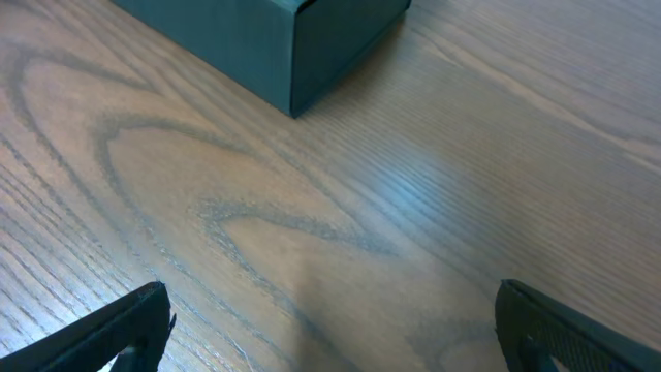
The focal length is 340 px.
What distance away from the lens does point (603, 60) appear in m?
0.317

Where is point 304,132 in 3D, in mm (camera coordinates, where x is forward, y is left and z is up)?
(235, 16, 36)

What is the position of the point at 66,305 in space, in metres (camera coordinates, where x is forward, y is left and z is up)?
(0.166, 0.130, -0.060)

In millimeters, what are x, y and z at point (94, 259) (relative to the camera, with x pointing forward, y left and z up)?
(177, 125, -40)

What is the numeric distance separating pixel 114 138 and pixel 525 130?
0.972 feet

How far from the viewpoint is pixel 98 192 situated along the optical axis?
19.6cm

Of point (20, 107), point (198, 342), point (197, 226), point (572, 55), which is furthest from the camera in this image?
point (572, 55)

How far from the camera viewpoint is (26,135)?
208 millimetres

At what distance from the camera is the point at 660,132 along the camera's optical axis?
27.7cm

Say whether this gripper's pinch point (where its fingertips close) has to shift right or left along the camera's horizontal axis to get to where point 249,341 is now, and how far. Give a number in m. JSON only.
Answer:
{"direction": "left", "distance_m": 0.039}

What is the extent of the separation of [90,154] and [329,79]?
0.552 ft

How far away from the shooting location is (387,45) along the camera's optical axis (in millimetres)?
291

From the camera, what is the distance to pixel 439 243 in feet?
0.674

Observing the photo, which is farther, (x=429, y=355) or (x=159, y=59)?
(x=159, y=59)

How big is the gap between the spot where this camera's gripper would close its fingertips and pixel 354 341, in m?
0.092

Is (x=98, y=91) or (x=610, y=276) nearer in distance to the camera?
(x=610, y=276)

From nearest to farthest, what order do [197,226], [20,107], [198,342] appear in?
[198,342] → [197,226] → [20,107]

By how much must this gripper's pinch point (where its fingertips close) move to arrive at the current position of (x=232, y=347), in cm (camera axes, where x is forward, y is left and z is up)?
(7.0, 4.7, -4.6)

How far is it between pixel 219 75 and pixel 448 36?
0.209 meters

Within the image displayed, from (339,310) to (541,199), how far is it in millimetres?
161

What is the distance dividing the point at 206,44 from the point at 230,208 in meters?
0.122

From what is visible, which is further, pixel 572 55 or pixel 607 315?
pixel 572 55

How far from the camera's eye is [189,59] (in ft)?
0.838

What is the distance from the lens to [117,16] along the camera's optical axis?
0.885 ft

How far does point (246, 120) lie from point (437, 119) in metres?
0.142

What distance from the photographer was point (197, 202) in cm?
20.0

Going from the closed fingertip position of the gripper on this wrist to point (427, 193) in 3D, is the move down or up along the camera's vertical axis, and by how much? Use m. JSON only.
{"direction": "up", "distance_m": 0.029}
